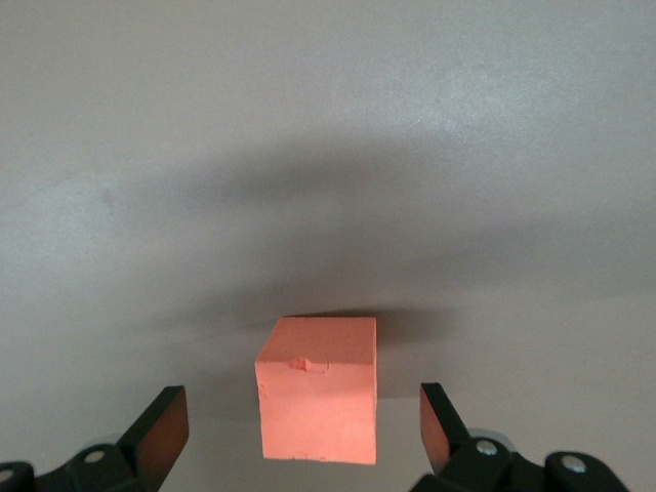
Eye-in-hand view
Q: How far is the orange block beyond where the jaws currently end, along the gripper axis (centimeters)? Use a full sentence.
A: Moving straight along its axis, the tool tip reaches the level of the orange block after 4.6 centimetres.
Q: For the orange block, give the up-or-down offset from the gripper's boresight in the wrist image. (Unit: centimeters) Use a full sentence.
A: Measured in the wrist cam image, the orange block's vertical distance from the end effector's aim line is 2.8 centimetres down.
